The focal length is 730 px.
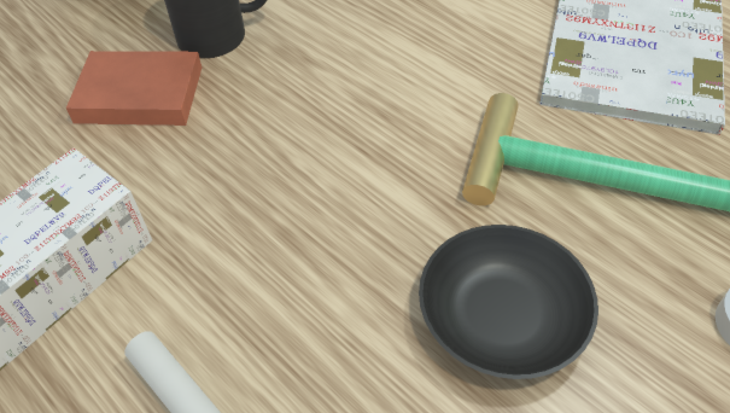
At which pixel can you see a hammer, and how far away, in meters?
(632, 176), 0.599 meters

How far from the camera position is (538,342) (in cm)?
53.2

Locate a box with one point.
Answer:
(1, 281)

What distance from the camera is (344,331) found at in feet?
1.788

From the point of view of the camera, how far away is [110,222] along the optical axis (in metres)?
0.545

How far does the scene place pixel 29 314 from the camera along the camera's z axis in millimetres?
525

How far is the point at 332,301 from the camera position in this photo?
56.1 cm

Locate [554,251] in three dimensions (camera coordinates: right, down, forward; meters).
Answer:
(0.143, 0.034, 0.558)

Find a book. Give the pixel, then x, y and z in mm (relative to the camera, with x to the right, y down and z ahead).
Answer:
(638,44), at (263, -156, 708)

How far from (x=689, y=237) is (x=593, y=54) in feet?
0.678

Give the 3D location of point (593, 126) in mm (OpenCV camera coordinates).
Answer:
(206, -73, 664)

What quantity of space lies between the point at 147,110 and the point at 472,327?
35.3 cm

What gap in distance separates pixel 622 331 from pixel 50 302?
423 millimetres

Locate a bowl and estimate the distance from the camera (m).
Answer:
(508,301), 0.553 m

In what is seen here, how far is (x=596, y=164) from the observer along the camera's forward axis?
1.984 feet

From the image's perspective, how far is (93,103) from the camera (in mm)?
668

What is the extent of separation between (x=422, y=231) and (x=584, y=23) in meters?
0.295

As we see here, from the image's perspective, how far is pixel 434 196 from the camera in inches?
24.40
